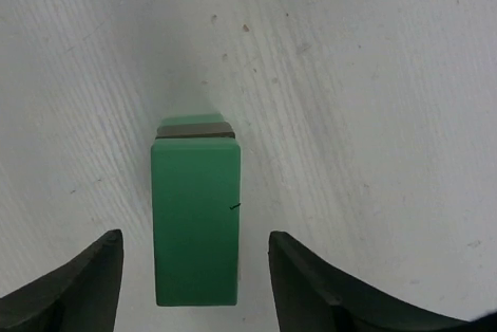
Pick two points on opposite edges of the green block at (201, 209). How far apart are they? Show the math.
True span ≈ 2.9 cm
Endpoints: (152, 209), (239, 209)
Span in pixels = 239 − 152 = 87 px
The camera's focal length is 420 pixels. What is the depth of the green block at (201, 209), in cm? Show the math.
Distance from the camera = focal length × true span ÷ span in pixels = 420 × 2.9 ÷ 87 = 14.0 cm
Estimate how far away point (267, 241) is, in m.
0.221
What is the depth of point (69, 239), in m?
0.219
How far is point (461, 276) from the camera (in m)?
0.228
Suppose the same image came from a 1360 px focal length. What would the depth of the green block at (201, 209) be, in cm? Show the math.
Distance from the camera = focal length × true span ÷ span in pixels = 1360 × 2.9 ÷ 87 = 45.3 cm
